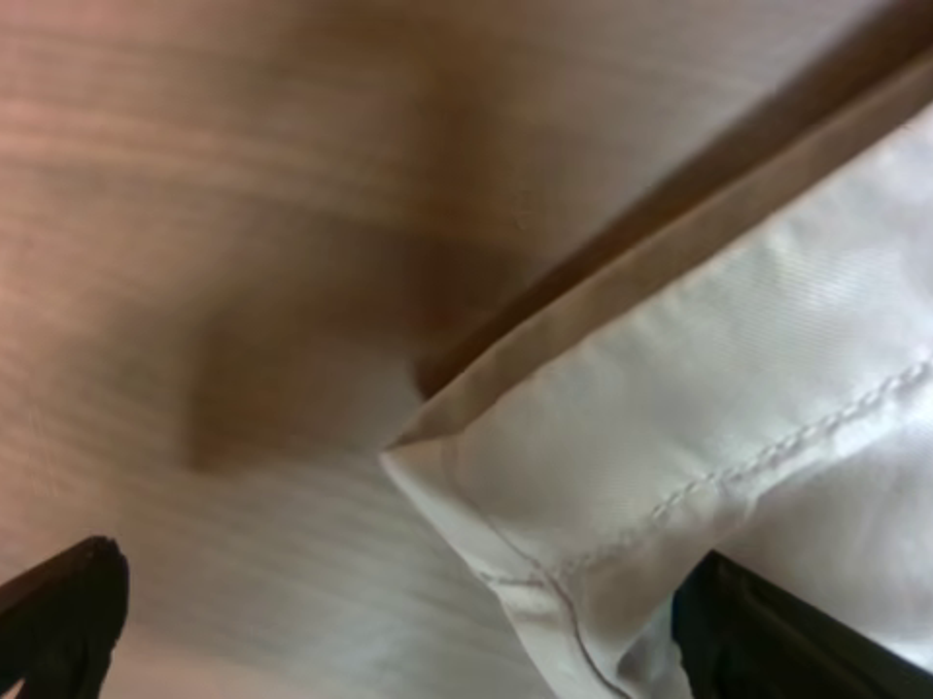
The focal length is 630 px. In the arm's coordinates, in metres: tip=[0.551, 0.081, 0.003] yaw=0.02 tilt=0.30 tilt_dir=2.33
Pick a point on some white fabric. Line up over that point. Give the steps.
White fabric: pixel (776, 424)
Going straight down, the gripper lands at: (412, 538)
Gap right in the picture ≈ 0.052 m
Gap up in the picture ≈ 0.026 m
Picture right, in the arm's axes = (cos(yaw), sin(yaw)) = (cos(0.02), sin(0.02)) = (1.000, 0.020)
Picture up, in the arm's axes = (-sin(yaw), cos(yaw)) = (-0.020, 1.000)
Move = gap right × picture right + gap up × picture up = 0.052 × (1.000, 0.020) + 0.026 × (-0.020, 1.000) = (0.051, 0.027) m
Target = tip + move = (0.551, 0.081) + (0.051, 0.027) = (0.602, 0.108) m
Length of the move = √(0.051² + 0.027²) = 0.058 m
Lined up before moving (within 0.02 m)? 0.058 ≥ 0.02, so no
